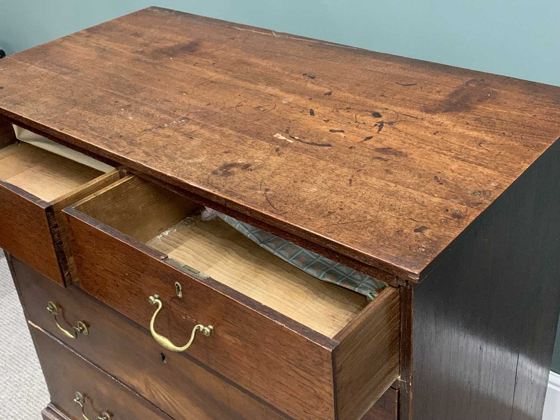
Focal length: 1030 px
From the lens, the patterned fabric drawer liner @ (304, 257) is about 1.5 m away.
